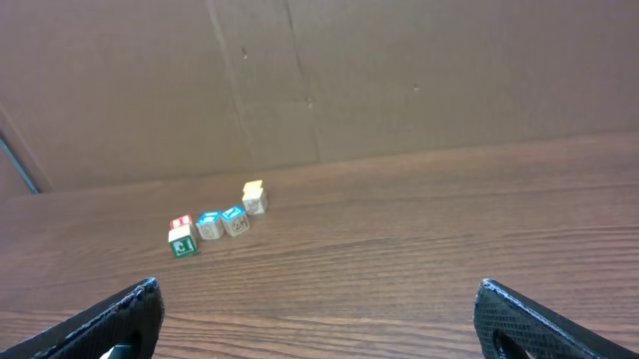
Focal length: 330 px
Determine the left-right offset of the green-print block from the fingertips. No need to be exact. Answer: Close to 19 centimeters left.
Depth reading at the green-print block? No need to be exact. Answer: 45 centimeters from the camera.
